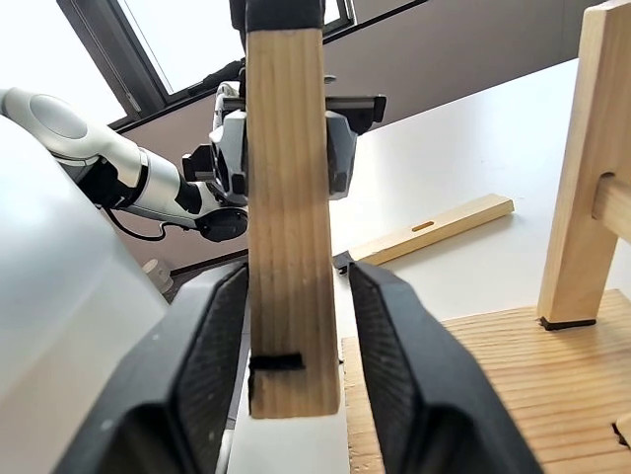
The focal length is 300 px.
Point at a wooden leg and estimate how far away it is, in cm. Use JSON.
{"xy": [294, 379], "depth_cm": 9.8}
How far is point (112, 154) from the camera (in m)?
0.311
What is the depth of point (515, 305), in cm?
28.5
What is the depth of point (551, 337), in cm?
22.9
